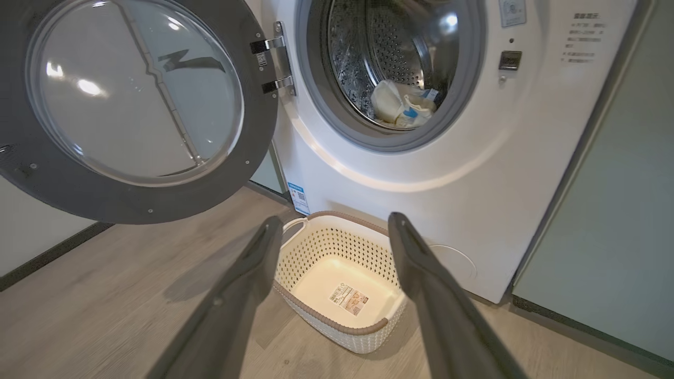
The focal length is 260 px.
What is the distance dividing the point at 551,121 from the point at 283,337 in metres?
0.601

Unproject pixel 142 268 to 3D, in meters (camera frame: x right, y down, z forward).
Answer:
(-0.602, 0.253, 0.790)

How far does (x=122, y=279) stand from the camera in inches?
30.08

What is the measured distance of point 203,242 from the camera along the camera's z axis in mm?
842

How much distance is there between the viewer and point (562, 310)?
0.435 m

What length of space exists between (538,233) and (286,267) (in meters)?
0.493

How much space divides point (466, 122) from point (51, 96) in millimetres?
584

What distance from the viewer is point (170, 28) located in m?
0.388

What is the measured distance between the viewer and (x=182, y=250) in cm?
82.9

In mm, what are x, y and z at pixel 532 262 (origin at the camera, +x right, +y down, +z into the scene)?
(327, 125, 421)

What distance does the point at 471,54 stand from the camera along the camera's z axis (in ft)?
1.079

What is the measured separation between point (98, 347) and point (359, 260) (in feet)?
2.201

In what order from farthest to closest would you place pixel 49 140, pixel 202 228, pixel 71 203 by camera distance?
1. pixel 202 228
2. pixel 71 203
3. pixel 49 140

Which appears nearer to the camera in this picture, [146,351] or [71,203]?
[71,203]

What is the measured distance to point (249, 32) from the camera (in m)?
0.457

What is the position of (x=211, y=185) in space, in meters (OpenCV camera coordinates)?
(-0.252, -0.004, 0.526)

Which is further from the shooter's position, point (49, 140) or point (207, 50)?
point (207, 50)

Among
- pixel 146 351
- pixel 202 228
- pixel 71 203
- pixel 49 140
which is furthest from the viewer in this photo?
pixel 202 228

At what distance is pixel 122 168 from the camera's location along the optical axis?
0.416 meters

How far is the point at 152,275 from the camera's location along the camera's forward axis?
0.760 metres

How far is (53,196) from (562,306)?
33.05 inches

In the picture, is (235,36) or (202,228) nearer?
(235,36)

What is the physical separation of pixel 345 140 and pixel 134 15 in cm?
39.8
